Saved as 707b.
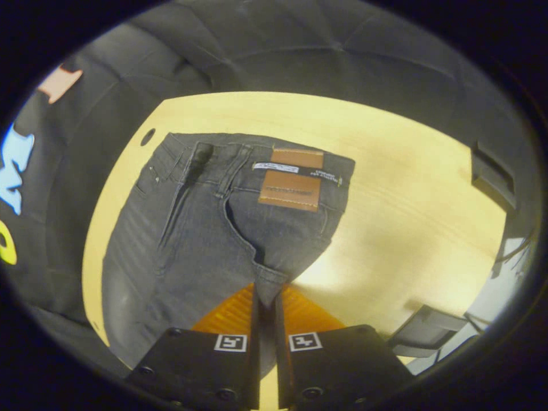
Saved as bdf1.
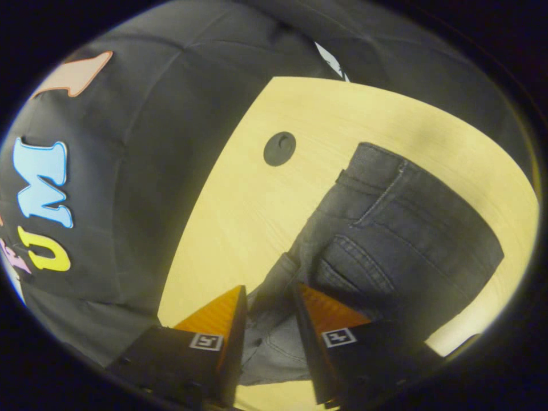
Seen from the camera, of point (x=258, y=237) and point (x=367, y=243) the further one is point (x=258, y=237).
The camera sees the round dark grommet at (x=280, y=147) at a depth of 0.226 metres.
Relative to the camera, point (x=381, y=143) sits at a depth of 0.141 metres.
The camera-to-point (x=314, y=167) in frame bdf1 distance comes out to 0.188 metres.
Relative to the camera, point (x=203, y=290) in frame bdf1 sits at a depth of 0.309 metres.
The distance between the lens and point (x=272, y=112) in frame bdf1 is 0.252 metres.
